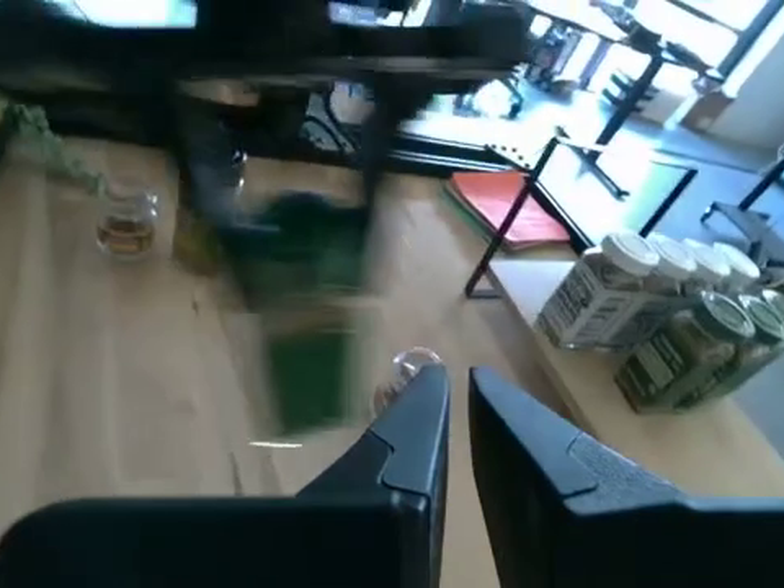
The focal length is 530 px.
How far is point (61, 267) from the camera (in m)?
0.386
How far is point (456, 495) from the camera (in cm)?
37.5
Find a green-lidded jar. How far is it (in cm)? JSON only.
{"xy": [667, 373], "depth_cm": 41.6}
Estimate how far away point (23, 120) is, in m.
0.425
